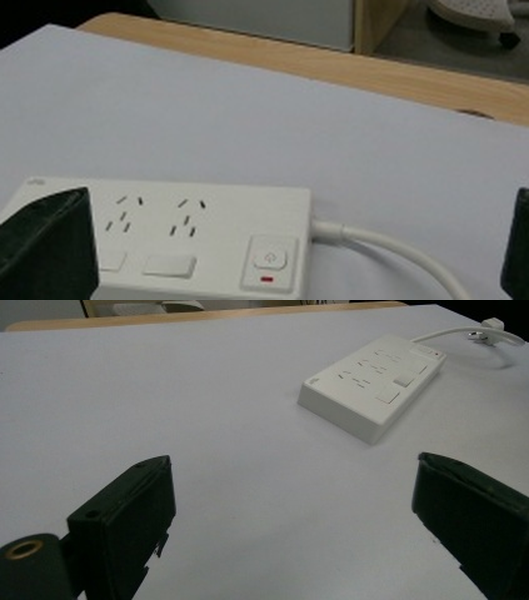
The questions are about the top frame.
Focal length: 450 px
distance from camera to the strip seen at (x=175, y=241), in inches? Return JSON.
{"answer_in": 10.5}
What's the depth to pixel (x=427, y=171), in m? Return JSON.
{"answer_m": 0.328}
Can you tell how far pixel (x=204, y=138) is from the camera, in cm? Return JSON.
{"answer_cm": 38.5}
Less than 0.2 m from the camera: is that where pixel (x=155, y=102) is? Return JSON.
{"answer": false}
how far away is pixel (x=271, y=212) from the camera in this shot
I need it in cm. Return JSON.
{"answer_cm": 27.8}
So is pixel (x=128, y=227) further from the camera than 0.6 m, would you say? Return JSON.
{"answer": false}
